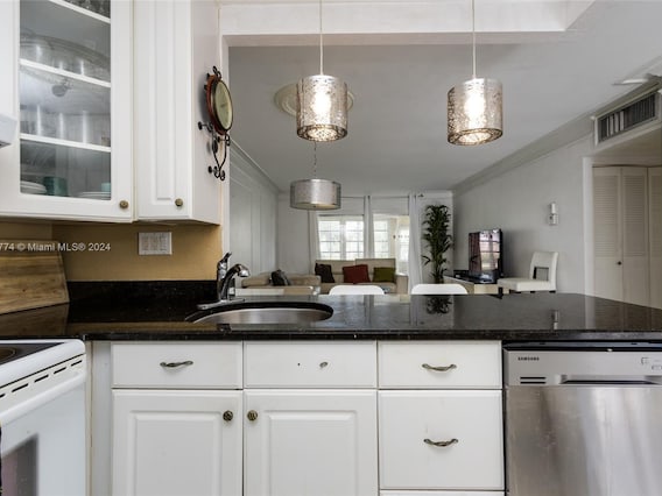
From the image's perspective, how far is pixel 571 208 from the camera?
150 inches

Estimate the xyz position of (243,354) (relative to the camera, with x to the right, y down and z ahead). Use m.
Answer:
(-0.29, 0.35, 1.08)

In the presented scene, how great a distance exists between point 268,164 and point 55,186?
4027mm

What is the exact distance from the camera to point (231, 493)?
105 centimetres

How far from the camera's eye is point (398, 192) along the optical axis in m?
7.53

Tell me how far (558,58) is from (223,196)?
8.25ft

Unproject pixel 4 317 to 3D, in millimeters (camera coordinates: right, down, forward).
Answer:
(-1261, 267, 1283)

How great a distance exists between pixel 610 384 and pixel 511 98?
276 cm

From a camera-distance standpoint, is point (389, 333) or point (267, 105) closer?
point (389, 333)

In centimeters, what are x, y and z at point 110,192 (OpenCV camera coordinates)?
(-91, -23, 136)

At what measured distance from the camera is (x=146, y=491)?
106 cm

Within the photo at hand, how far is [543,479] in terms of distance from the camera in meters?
1.01

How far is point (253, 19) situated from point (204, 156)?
91 centimetres

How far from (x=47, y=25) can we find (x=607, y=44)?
309cm

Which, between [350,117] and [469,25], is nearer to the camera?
[469,25]

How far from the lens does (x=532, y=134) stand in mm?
3926

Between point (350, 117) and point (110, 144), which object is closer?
point (110, 144)

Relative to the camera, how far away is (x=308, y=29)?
1825 millimetres

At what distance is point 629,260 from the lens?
357 centimetres

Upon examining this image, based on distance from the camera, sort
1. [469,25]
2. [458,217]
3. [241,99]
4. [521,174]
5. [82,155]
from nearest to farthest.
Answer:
[82,155] → [469,25] → [241,99] → [521,174] → [458,217]

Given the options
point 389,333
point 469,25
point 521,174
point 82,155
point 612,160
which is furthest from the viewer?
point 521,174

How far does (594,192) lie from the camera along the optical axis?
3635mm

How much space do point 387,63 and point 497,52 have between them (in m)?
0.75
